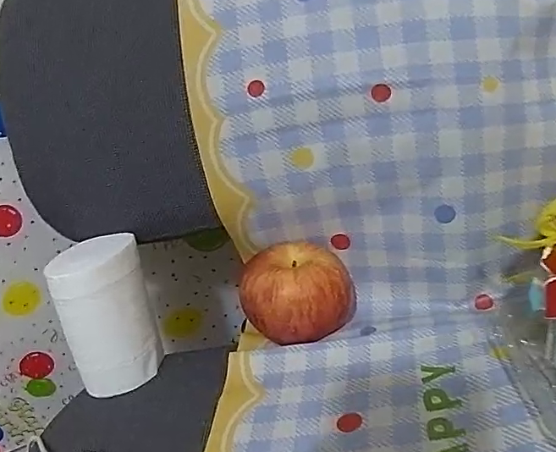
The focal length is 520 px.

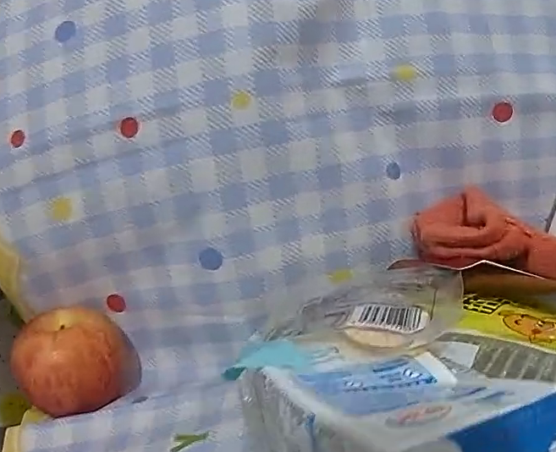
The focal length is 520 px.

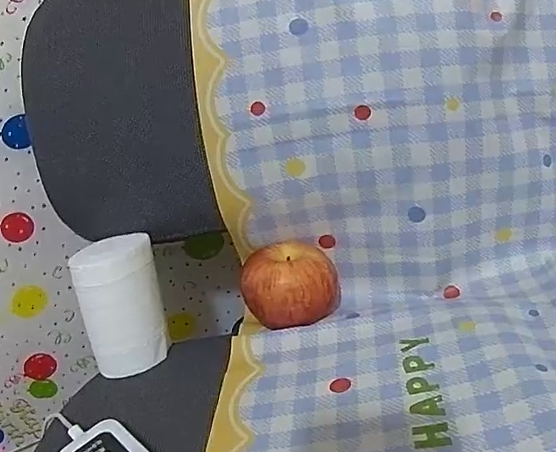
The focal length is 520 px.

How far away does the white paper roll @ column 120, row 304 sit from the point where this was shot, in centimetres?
41.3
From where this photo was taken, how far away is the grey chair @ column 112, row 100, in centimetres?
43.5
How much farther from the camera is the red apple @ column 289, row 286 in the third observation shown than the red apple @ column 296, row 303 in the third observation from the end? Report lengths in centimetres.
6.2
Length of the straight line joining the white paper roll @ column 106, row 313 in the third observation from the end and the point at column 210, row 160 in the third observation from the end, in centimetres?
12.8
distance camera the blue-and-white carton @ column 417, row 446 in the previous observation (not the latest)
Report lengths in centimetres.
11.5
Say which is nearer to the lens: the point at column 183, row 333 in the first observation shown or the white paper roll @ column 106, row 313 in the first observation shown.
white paper roll @ column 106, row 313 in the first observation shown
